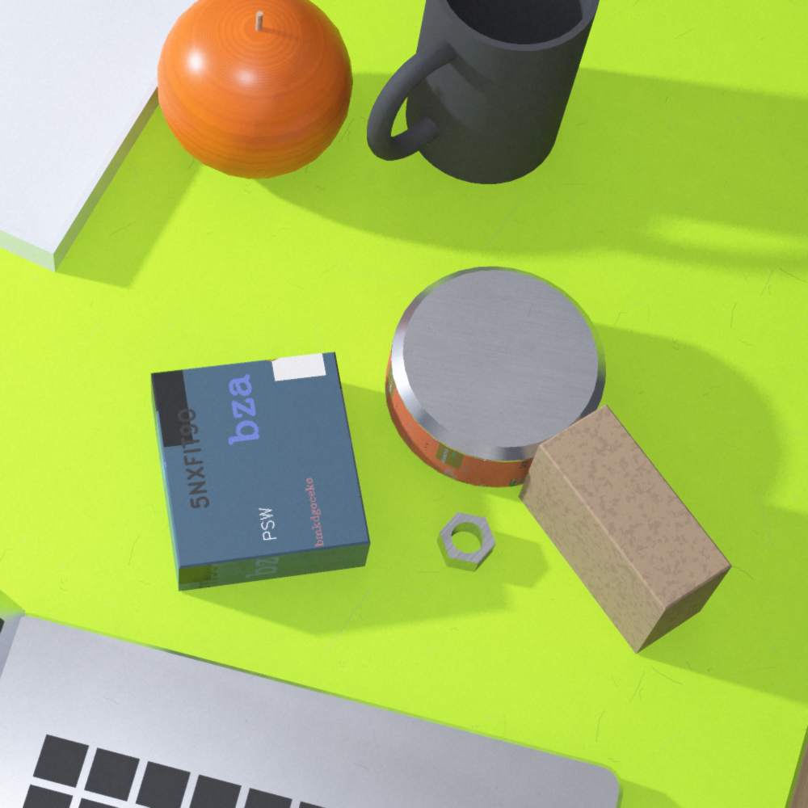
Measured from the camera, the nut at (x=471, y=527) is 31.6 inches away.
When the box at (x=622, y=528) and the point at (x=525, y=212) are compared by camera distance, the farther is the point at (x=525, y=212).
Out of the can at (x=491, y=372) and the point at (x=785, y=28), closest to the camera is the can at (x=491, y=372).
